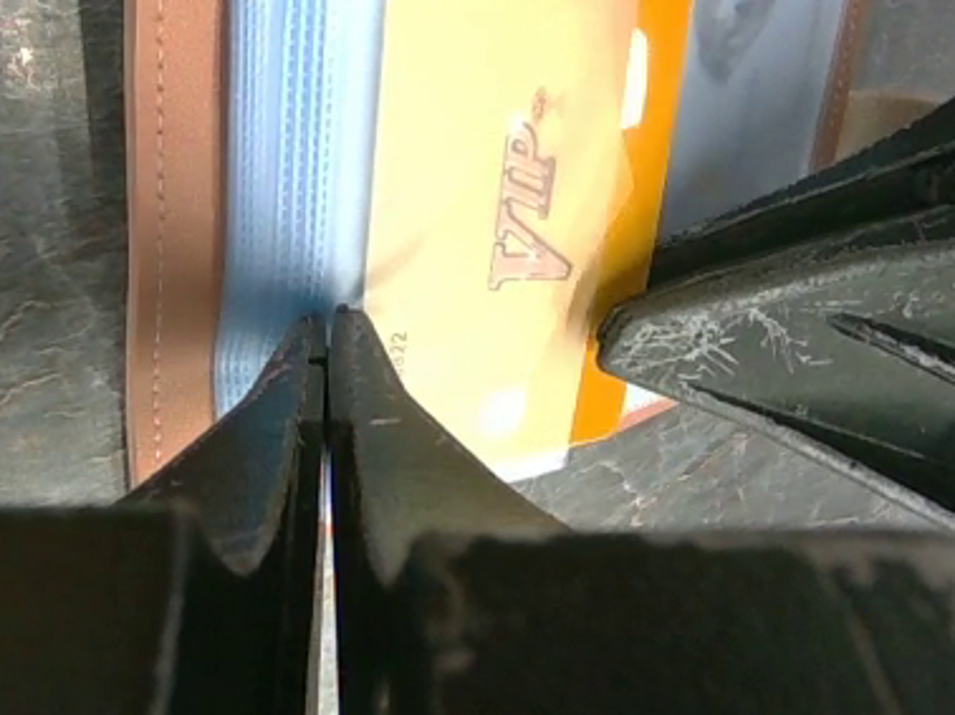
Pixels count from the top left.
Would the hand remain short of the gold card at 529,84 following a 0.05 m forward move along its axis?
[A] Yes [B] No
B
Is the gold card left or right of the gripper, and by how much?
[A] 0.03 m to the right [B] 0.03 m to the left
A
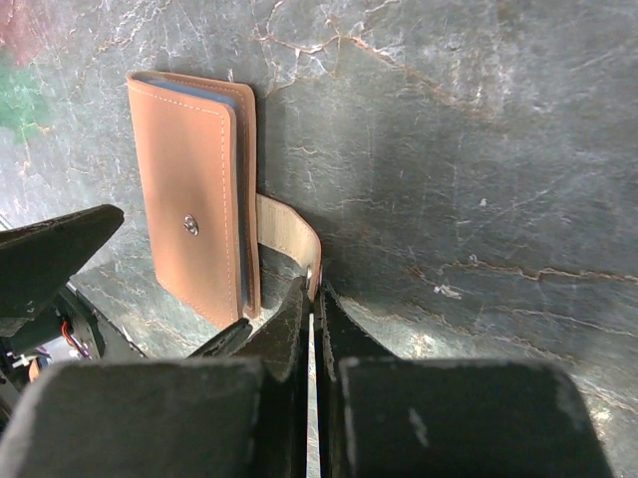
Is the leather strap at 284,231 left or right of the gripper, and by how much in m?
0.01 m to the left
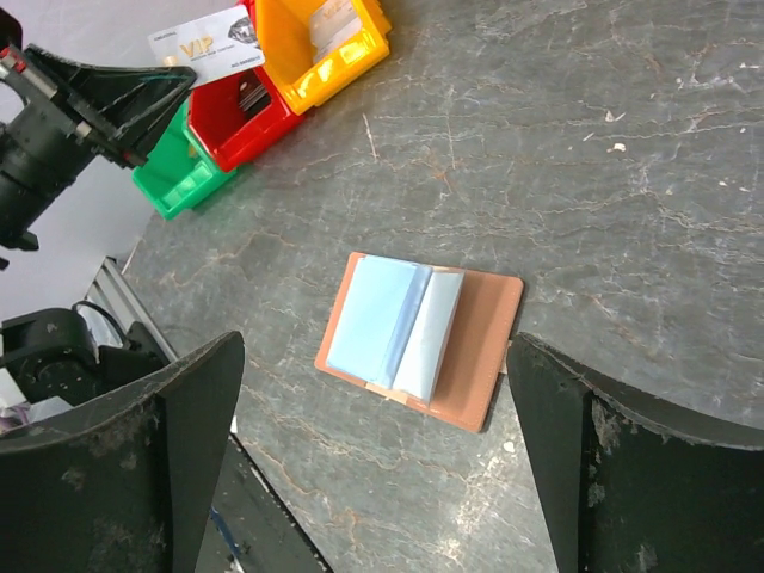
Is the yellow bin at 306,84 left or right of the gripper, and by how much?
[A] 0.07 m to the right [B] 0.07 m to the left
B
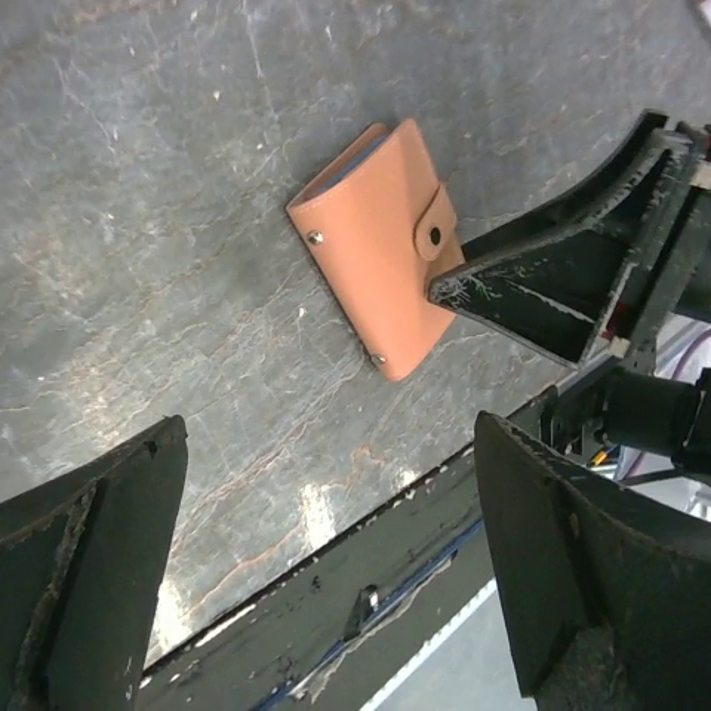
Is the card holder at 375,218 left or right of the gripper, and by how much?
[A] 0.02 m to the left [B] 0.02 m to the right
B
